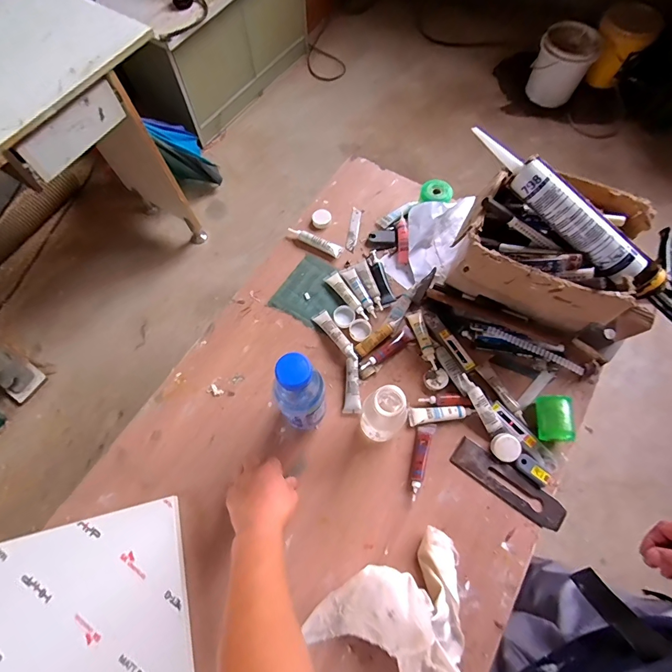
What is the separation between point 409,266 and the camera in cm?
67.6

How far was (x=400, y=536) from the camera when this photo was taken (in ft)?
1.694

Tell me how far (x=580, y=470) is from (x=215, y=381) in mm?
1253

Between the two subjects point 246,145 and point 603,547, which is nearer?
point 603,547

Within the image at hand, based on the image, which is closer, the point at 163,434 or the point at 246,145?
the point at 163,434

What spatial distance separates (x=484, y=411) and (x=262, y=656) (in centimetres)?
41.1

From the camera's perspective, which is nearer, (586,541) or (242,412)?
(242,412)

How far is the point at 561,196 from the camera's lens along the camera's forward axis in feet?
1.743

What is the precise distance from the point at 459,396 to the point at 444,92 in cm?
181.0

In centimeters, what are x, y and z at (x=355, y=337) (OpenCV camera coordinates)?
(3.1, 0.3, 62.9)

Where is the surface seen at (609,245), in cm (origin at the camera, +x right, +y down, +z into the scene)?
(37.7, -12.5, 53.3)

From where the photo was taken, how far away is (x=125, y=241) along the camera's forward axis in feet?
5.133

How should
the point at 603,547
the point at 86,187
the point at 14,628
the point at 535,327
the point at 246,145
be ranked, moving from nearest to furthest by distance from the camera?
the point at 14,628 → the point at 535,327 → the point at 603,547 → the point at 86,187 → the point at 246,145

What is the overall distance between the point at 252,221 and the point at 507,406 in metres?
1.354

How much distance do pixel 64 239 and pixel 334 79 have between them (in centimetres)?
145.7

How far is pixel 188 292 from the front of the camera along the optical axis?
1.462 meters

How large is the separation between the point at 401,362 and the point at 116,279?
132.6 centimetres

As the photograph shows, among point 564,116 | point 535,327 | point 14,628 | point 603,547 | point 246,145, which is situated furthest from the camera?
point 564,116

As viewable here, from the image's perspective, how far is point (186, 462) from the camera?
0.556m

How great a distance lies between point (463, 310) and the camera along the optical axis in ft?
2.097

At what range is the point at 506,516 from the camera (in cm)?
53.1

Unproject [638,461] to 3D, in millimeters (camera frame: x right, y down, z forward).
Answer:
(1021, 425, 1308)

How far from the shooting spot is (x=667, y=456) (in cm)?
133.2
